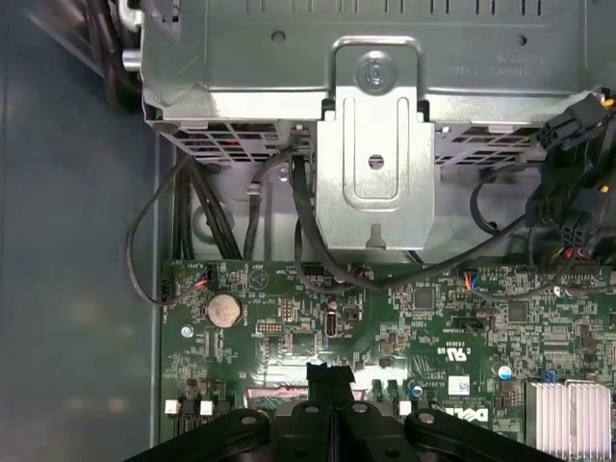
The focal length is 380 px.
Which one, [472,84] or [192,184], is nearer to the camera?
[472,84]

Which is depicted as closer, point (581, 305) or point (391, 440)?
point (391, 440)

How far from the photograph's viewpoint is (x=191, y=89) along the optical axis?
0.158 metres

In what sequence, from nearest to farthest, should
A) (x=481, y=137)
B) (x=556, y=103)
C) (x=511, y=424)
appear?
(x=556, y=103), (x=481, y=137), (x=511, y=424)

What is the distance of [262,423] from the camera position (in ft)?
0.338

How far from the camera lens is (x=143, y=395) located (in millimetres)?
221

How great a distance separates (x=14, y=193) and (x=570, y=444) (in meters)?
0.307

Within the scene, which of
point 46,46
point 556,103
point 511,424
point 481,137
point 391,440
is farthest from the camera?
point 511,424

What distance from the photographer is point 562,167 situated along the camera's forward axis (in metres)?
0.176

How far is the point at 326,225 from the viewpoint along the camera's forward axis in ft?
0.511

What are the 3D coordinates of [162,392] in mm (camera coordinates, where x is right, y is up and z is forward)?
(-92, -98, 237)

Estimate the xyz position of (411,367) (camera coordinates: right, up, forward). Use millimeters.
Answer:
(64, -82, 236)

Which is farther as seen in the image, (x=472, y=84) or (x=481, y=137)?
(x=481, y=137)

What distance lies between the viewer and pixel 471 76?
0.515 feet

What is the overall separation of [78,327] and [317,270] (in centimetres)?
13.0

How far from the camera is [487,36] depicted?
0.157 metres

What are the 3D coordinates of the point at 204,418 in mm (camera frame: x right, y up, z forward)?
(-61, -107, 223)

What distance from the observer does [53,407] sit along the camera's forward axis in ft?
0.467

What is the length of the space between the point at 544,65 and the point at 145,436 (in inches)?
11.02

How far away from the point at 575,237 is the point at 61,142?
20.5 centimetres

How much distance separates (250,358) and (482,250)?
6.09 inches

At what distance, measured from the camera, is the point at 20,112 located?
0.413 feet

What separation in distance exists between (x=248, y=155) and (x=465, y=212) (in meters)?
0.145
